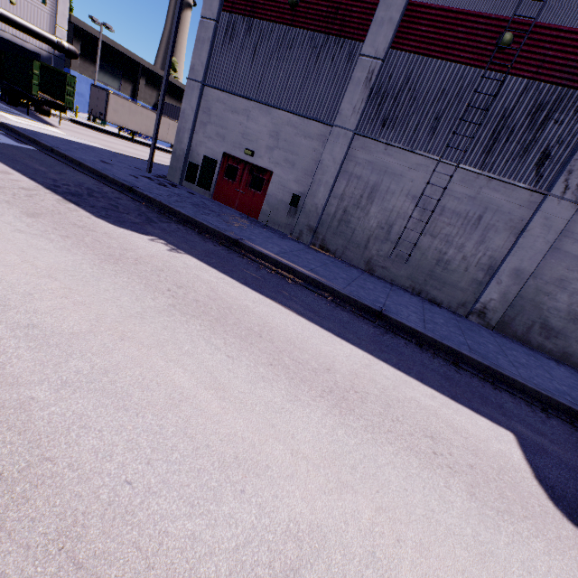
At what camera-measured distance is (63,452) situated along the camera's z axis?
2367 millimetres

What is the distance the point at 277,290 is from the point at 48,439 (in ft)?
17.8

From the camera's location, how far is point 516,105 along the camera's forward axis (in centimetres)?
966

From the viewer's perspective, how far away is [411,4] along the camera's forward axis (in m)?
10.3

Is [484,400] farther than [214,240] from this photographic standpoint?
No

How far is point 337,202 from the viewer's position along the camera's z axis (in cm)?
1257

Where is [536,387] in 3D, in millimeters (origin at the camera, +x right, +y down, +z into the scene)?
(5951, 2374, 6938)

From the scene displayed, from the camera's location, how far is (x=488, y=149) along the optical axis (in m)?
10.2

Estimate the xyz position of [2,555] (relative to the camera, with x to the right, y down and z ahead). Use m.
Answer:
(-1.74, 1.62, 1.75)

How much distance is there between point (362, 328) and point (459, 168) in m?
7.78

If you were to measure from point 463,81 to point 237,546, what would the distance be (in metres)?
13.8

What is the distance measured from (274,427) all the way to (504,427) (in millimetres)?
4621

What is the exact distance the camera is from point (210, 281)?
6.44m

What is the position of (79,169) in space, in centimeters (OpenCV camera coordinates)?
(-821, -468, 1130)

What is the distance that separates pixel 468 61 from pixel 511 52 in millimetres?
1222

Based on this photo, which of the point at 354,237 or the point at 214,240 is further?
the point at 354,237

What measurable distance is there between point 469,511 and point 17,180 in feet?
38.8

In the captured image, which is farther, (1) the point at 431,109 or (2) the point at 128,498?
(1) the point at 431,109

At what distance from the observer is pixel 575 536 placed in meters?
3.54

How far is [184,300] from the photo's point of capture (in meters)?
5.27

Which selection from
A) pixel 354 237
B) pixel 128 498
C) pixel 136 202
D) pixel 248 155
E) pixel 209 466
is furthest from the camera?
pixel 248 155

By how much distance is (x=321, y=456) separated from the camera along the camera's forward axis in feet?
10.7

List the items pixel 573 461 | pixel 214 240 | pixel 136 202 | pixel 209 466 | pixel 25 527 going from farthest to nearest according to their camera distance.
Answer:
pixel 136 202 → pixel 214 240 → pixel 573 461 → pixel 209 466 → pixel 25 527
